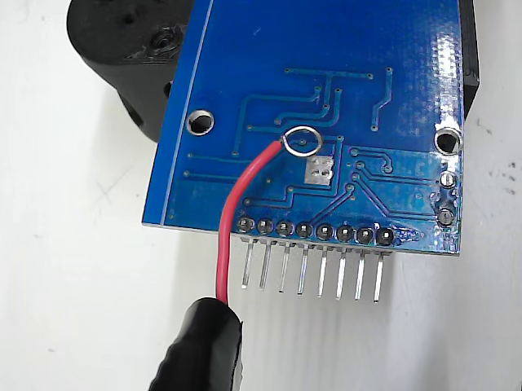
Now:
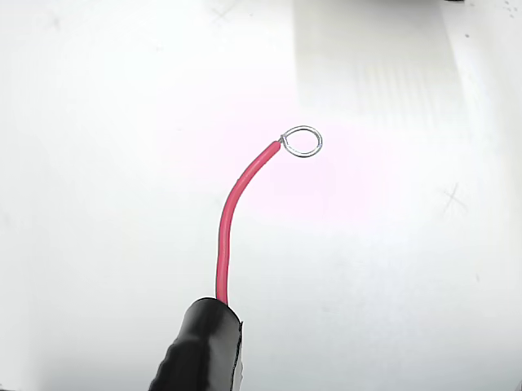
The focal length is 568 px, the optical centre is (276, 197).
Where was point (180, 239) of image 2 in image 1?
out of view
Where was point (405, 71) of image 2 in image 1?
[317, 307]
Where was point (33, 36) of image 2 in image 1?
out of view
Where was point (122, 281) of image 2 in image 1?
out of view
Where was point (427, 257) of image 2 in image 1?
out of view
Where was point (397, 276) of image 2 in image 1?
out of view
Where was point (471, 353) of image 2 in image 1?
out of view
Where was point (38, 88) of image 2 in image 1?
out of view
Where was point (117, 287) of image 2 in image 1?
out of view
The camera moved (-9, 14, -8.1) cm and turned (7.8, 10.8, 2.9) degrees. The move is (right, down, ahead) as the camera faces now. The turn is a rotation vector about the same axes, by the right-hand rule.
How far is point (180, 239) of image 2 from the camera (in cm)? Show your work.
Match in image 1: out of view, so can't triangulate
Estimated depth ≈ 24.9 cm
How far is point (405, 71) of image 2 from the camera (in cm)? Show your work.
Match in image 1: (317, 307)
Lens distortion: too large to triangulate
Estimated depth ≈ 28.8 cm
